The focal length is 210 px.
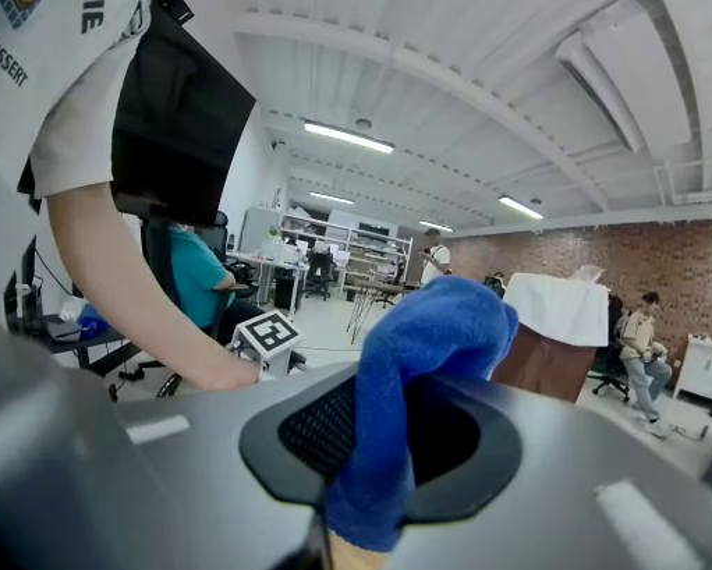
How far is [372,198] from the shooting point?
4.78 meters

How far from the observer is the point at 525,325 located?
0.67 meters

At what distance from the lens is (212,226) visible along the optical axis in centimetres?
91.1

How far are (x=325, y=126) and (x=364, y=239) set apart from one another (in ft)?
9.28

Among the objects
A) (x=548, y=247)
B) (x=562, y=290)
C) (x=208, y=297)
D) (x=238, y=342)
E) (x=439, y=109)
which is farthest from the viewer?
(x=548, y=247)

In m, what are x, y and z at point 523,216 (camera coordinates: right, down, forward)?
(3.830, -1.523, 3.769)

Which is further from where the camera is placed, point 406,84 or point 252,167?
point 252,167

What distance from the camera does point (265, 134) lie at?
2903mm

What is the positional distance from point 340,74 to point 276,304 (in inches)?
126.61

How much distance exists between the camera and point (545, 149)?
157.0 centimetres

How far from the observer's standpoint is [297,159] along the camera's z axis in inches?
160.20

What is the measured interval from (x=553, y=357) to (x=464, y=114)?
2.63 metres

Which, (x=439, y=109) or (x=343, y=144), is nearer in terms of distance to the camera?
(x=439, y=109)

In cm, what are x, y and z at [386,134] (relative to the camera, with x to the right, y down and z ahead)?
(40.5, -223.6, 264.5)

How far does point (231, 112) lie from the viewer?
75.0 cm

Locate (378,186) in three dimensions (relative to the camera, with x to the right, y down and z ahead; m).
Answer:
(0.481, -2.293, 4.524)

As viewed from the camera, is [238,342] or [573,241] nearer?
[238,342]

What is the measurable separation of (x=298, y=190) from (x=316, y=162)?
0.91m

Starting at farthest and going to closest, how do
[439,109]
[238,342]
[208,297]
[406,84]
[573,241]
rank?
1. [573,241]
2. [439,109]
3. [406,84]
4. [208,297]
5. [238,342]

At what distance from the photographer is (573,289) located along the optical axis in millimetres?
535

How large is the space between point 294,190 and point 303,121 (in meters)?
2.09

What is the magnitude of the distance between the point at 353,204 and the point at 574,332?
15.575 feet

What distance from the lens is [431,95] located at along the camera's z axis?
1.67m
